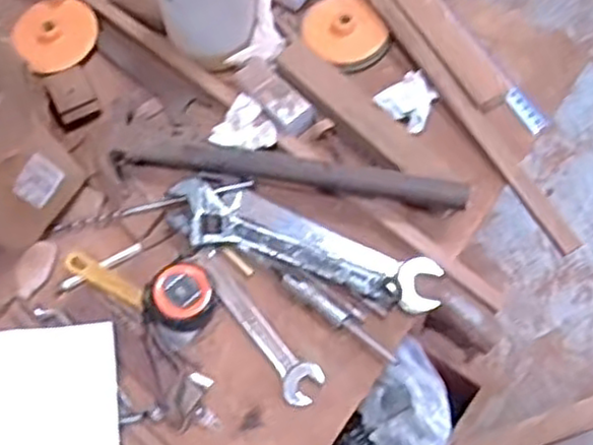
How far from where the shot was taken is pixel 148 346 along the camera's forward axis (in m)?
0.637

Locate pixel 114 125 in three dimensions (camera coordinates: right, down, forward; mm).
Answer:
(-181, -96, 714)

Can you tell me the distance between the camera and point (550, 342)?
1344 mm

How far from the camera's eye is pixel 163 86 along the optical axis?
2.520 feet

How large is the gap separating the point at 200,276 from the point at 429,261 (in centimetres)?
21.4

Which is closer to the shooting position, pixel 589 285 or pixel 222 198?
pixel 222 198

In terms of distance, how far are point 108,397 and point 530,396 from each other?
90.0cm

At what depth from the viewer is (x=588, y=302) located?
136.9cm

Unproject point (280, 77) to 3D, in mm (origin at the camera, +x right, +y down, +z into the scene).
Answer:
(-16, -149, 746)

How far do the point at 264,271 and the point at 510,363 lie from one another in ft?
2.626

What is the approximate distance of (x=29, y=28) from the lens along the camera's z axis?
2.574ft

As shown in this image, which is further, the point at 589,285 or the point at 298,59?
the point at 589,285

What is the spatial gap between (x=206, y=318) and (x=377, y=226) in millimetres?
185

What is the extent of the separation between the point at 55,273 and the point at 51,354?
9.1 cm

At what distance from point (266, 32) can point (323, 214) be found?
208 mm

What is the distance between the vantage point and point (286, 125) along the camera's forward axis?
71.8 cm

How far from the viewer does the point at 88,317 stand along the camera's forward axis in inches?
26.24

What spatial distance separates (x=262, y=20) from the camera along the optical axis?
75.6cm

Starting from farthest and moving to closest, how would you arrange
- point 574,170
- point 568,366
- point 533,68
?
point 574,170 > point 568,366 > point 533,68

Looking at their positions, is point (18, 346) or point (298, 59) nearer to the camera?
point (18, 346)

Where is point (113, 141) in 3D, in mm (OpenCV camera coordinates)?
(-182, -80, 711)

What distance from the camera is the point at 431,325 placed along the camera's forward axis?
4.340 feet

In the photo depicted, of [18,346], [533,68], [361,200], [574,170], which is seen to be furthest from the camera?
[574,170]
